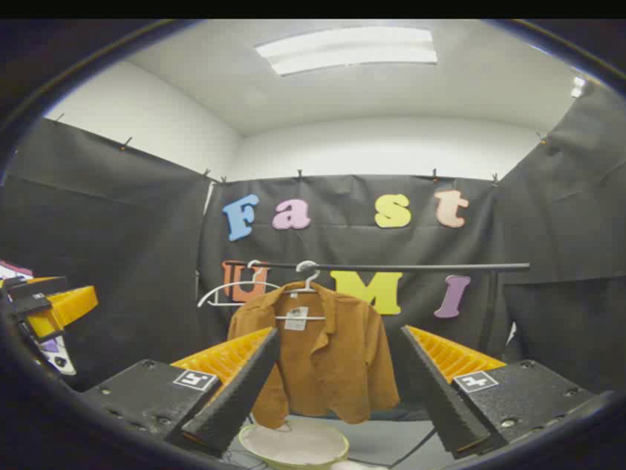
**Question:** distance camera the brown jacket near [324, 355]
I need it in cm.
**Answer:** 54.5 centimetres

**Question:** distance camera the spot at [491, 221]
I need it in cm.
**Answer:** 92.2 centimetres

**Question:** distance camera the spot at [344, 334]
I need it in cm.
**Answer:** 55.5 centimetres

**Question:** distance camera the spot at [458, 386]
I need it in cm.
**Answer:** 5.2 centimetres

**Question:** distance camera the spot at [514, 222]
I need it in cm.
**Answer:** 74.6 centimetres

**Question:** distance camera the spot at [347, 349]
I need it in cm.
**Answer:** 53.5 centimetres

